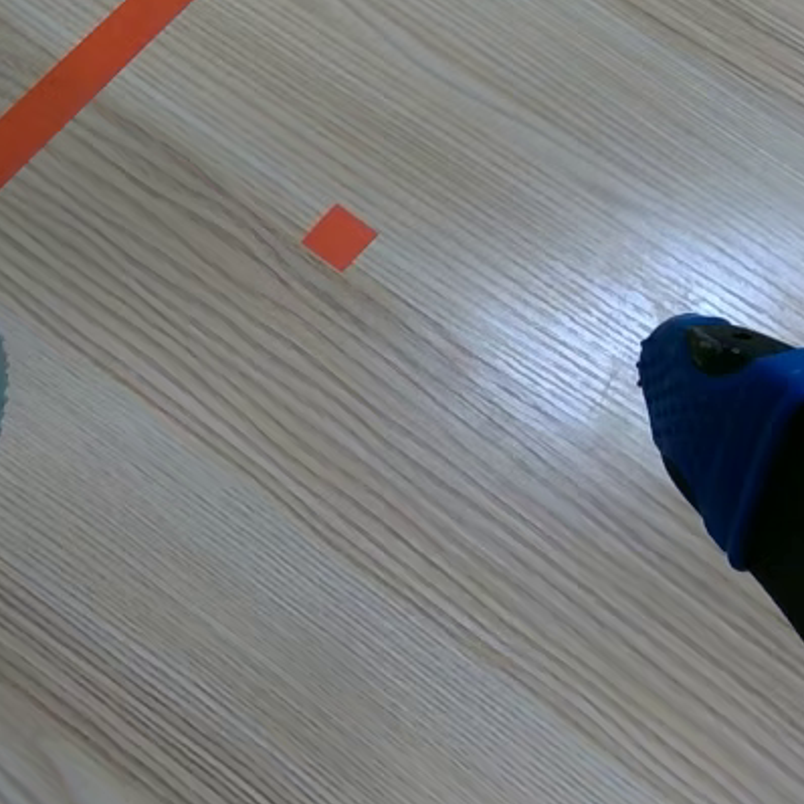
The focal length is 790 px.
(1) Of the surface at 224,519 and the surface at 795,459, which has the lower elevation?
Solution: the surface at 224,519
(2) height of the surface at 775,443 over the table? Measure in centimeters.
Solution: approx. 19.0 centimeters
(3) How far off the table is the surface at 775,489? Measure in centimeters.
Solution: approx. 18.6 centimeters
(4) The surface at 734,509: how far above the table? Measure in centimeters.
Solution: approx. 17.9 centimeters
